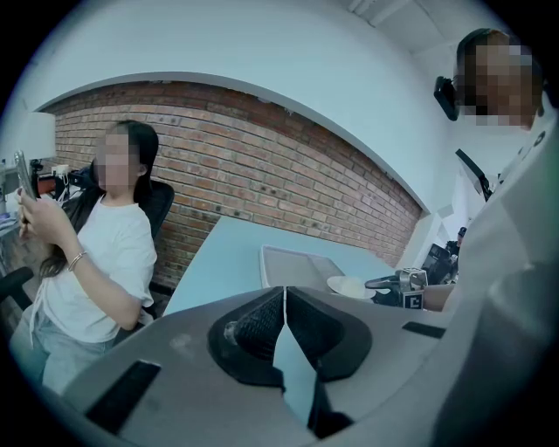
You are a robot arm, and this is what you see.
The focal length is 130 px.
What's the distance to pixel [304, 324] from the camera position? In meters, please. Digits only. 0.082
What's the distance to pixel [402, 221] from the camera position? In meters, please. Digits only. 1.151
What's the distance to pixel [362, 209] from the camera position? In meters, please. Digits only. 0.951
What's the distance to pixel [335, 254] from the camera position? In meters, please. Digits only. 0.727
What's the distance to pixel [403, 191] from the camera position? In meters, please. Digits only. 1.020
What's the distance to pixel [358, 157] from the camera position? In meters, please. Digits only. 0.803
